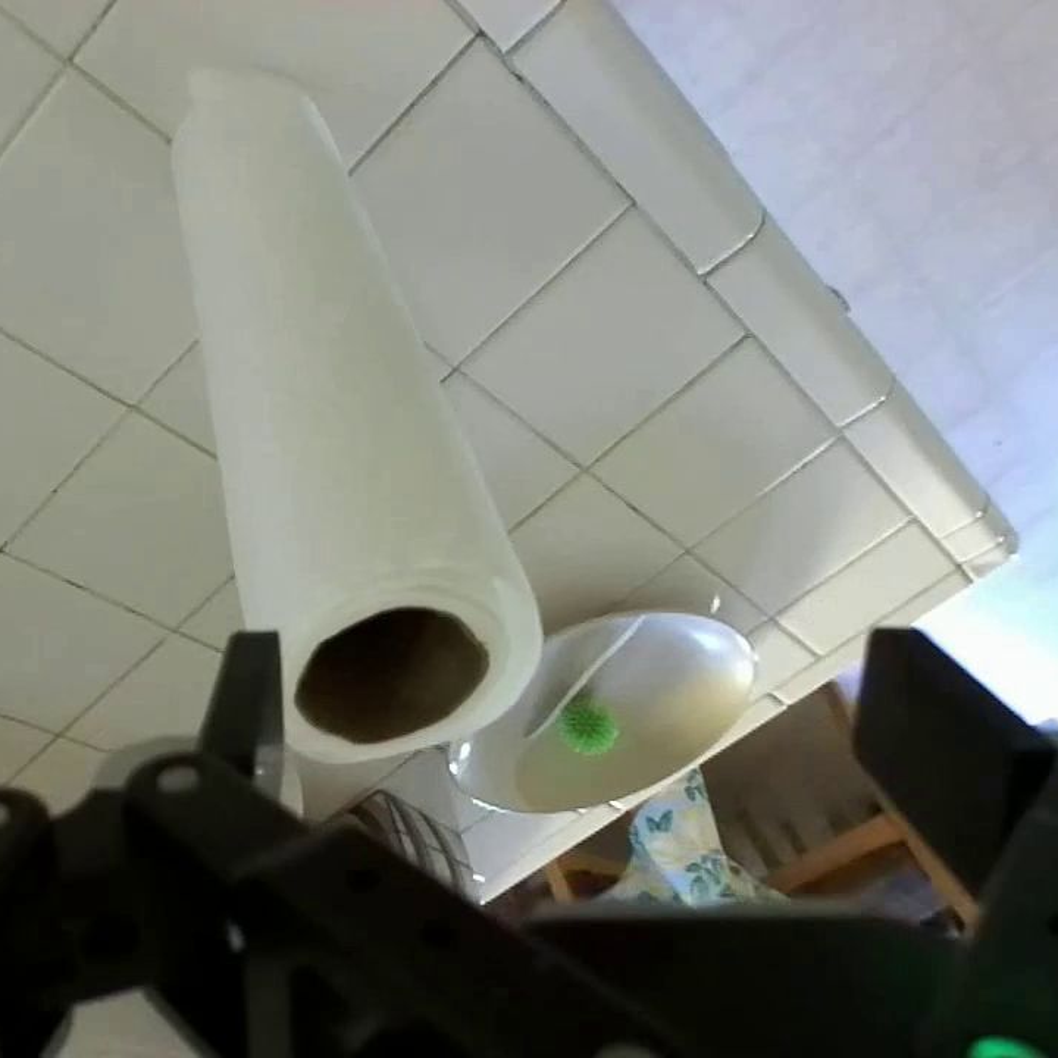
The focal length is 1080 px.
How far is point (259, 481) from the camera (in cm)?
25.0
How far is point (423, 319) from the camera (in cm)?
50.6
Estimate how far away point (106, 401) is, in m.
0.497
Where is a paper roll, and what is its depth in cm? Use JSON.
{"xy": [384, 582], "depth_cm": 21.3}
